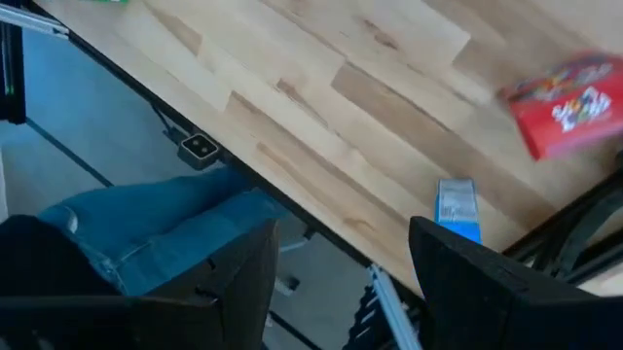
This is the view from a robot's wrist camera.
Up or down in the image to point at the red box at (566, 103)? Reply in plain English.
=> I'd say up.
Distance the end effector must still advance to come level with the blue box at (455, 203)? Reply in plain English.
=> 20.8 centimeters more.
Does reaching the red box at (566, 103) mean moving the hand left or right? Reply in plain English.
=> Pretty sure it's right.
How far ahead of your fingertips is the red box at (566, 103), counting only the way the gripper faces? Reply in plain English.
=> Looks like 12.5 centimeters.
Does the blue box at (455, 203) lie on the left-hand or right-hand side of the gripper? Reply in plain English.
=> Right!
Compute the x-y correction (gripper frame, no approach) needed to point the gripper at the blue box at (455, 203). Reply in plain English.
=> It's 13.5 centimeters to the right and 9.0 centimeters down in the gripper's frame.
